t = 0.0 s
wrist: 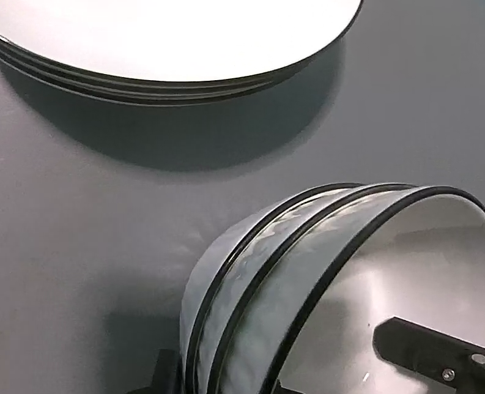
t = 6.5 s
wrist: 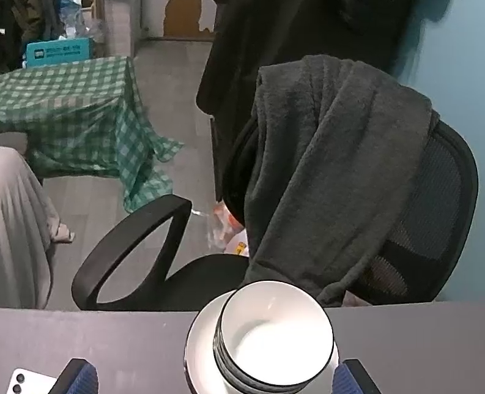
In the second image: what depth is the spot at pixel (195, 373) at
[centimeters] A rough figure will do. About 35 cm from the camera.
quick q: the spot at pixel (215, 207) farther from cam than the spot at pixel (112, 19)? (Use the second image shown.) no
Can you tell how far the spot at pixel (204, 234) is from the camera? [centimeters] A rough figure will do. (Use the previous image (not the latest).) The depth is 15 cm.
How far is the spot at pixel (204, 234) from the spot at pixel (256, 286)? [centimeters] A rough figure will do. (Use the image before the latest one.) Looks like 6 cm.
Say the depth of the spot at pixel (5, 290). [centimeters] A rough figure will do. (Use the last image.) Estimated at 86 cm.
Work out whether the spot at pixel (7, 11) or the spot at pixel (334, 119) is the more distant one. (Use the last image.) the spot at pixel (7, 11)
